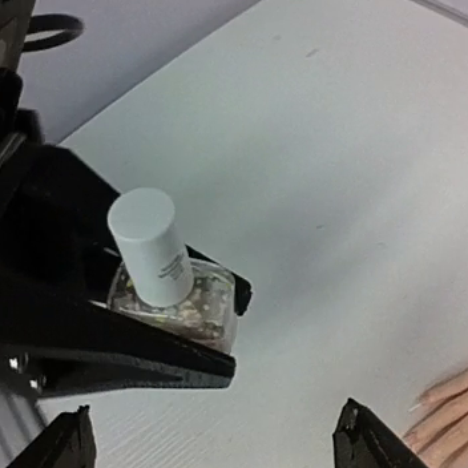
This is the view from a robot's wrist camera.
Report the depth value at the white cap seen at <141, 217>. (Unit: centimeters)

10.3 cm.

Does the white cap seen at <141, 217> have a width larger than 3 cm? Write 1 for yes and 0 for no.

0

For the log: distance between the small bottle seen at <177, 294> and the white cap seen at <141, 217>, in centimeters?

2.8 cm.

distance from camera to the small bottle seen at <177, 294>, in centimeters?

12.0 cm.

